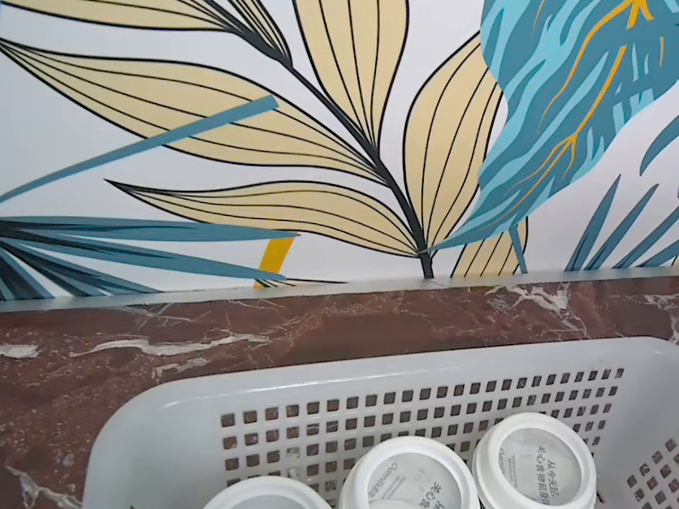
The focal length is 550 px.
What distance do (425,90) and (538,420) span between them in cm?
26.1

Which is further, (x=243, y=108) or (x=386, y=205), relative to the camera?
(x=386, y=205)

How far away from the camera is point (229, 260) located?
1.634 feet

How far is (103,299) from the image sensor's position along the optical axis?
1.576 feet

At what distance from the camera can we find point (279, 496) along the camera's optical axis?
0.257 meters

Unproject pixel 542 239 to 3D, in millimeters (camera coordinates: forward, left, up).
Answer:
(554, -215, 15)

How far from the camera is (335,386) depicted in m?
0.289

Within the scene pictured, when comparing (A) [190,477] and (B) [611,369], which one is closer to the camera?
(A) [190,477]

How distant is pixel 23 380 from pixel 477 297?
35.3 centimetres

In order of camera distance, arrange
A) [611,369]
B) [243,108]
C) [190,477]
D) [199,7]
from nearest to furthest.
[190,477] < [611,369] < [199,7] < [243,108]

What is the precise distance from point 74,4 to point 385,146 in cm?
21.2

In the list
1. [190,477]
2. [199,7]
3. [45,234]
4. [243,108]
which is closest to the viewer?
[190,477]

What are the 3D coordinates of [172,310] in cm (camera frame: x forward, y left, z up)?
(46.6, 12.5, -4.5)

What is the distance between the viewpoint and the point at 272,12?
39.9 cm

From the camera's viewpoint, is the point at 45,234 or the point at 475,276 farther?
the point at 475,276

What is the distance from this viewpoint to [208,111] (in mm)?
428

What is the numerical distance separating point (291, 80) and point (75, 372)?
24.1 centimetres

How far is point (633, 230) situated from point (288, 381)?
1.521 ft

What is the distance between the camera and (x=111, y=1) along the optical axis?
1.261 ft

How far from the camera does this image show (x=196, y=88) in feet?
1.372

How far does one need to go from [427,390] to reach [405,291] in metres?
0.209

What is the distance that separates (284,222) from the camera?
0.487 m

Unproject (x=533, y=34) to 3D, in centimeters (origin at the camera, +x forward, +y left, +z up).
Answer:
(43.4, -15.4, 15.9)
